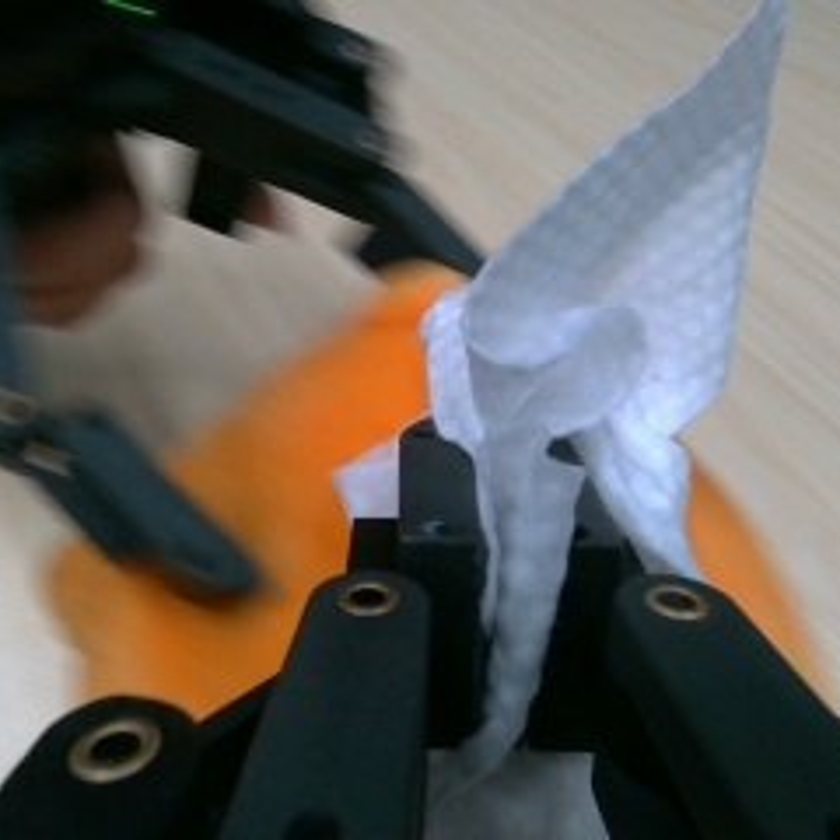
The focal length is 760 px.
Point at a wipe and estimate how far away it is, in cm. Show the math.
Pixel: (579, 341)
Opposite edges: (428, 368), (698, 412)
Span in pixels = sqrt((698 - 428)^2 + (412 - 368)^2) = 274 px
Physical span ≈ 3.6 cm
Depth = focal length * physical span / span in pixels = 760 * 3.6 / 274 = 10.0 cm
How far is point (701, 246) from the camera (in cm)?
9.6
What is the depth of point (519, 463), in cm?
9.0
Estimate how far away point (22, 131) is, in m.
0.13
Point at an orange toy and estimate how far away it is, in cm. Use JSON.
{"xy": [173, 649], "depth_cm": 10.6}
